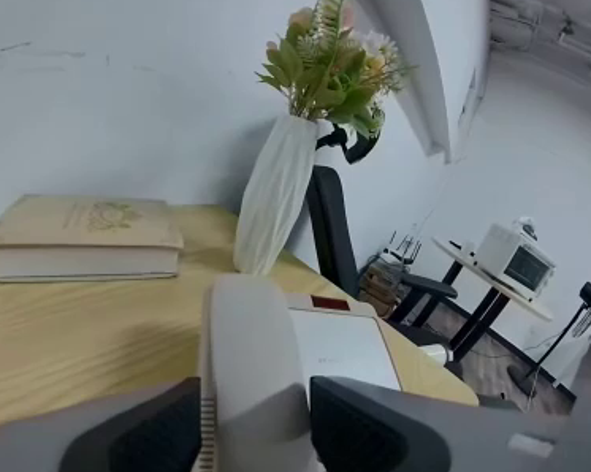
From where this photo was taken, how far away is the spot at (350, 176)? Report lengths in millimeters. 1078 mm
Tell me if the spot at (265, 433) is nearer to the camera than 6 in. yep
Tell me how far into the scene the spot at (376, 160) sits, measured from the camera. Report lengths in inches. 48 in
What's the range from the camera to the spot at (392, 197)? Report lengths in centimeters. 173 cm
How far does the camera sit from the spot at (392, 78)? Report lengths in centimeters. 26 cm
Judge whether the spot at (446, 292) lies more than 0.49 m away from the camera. yep
